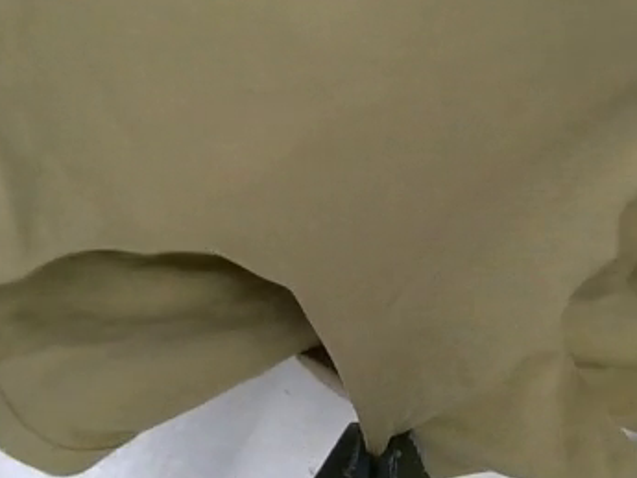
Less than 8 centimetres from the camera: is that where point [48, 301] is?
No.
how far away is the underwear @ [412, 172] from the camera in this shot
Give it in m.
0.20 metres.
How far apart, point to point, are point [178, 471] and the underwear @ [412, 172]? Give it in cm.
11 centimetres.
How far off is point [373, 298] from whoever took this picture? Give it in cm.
20 centimetres.
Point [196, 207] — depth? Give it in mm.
201 millimetres.
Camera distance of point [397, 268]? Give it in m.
0.20 metres.
